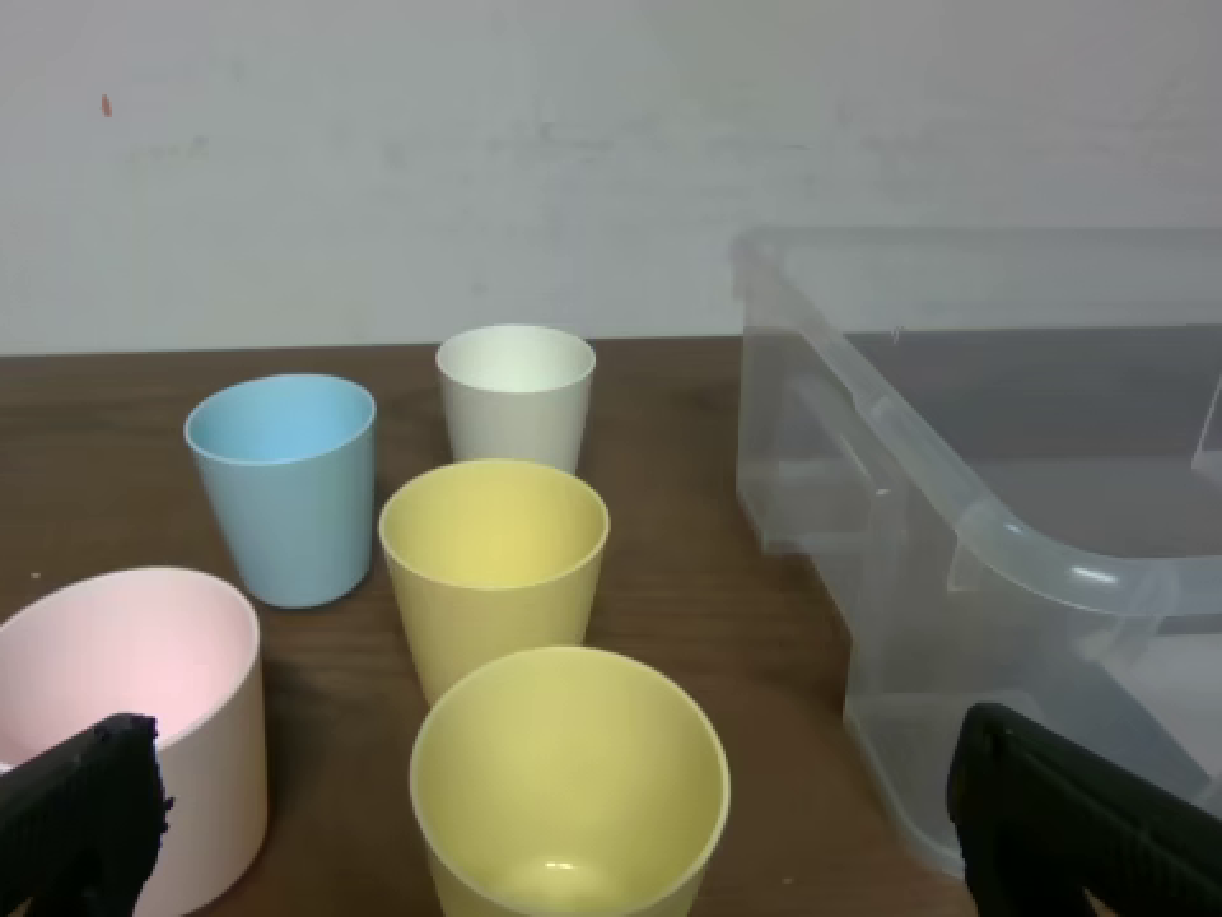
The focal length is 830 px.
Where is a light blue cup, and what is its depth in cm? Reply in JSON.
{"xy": [276, 434], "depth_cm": 36.3}
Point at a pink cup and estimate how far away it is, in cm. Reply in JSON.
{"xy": [136, 645], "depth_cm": 25.9}
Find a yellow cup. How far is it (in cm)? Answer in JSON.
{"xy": [492, 526], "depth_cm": 31.8}
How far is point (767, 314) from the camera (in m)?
0.34
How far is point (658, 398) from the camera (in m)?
0.54
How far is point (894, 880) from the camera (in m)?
0.26
